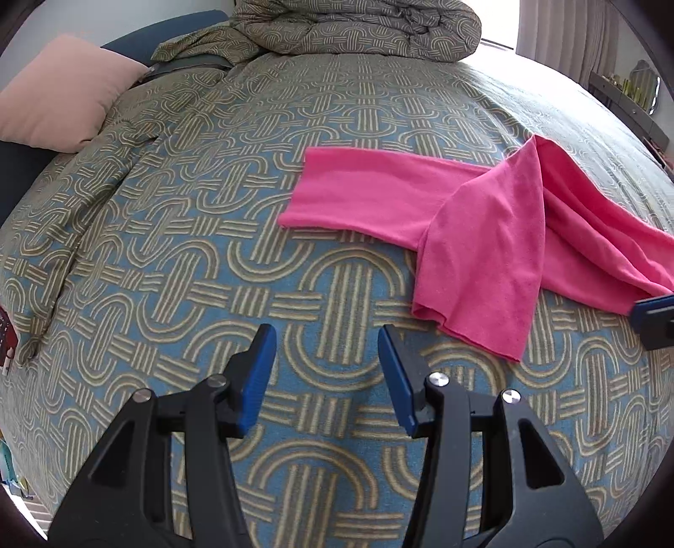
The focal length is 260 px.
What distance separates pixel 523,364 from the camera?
about 110 mm
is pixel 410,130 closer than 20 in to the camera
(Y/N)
Y
